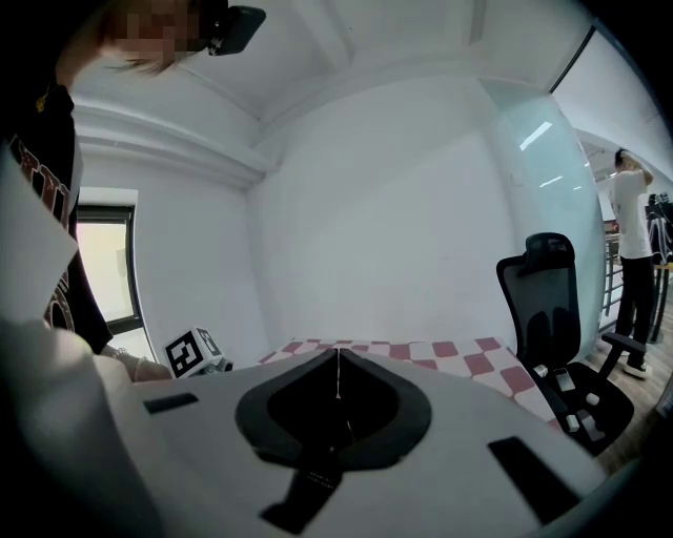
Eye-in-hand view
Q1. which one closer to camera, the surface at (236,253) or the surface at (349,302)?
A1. the surface at (349,302)

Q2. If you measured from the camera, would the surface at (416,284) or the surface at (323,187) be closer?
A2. the surface at (416,284)

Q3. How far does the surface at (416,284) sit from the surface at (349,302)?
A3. 47.6 centimetres

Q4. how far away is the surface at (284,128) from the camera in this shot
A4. 123.7 centimetres

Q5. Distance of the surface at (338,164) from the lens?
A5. 105.8 centimetres

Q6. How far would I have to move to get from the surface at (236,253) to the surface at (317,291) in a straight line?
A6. 91.0 centimetres

